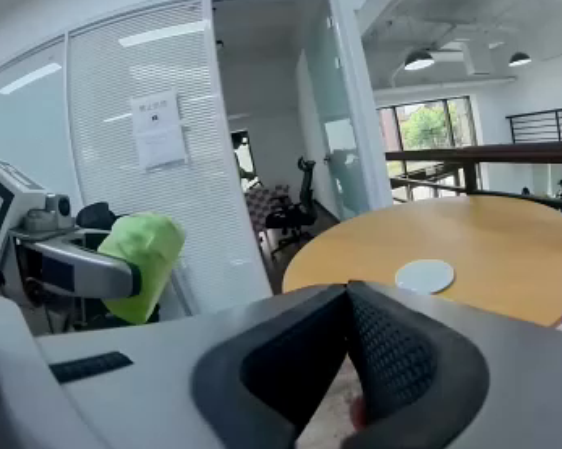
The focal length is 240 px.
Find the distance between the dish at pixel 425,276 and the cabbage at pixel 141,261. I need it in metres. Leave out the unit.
0.61

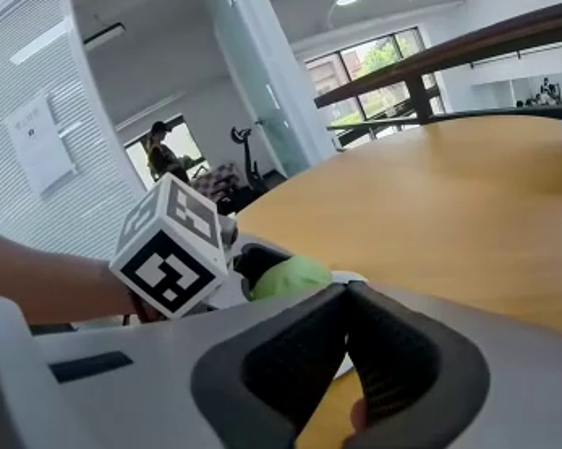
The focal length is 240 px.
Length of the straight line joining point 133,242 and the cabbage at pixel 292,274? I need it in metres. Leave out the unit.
0.15

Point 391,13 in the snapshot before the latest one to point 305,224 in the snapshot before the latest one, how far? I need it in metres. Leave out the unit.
3.92

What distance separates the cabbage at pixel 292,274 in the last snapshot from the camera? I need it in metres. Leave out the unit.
0.26

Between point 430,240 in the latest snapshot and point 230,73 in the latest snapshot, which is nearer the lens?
point 430,240 in the latest snapshot

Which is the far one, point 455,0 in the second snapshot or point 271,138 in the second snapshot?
point 455,0 in the second snapshot

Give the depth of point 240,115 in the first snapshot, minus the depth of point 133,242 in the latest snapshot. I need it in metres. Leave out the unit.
4.00

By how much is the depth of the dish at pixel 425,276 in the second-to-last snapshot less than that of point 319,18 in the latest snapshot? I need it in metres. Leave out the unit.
2.77

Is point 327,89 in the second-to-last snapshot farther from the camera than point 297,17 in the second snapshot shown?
nope

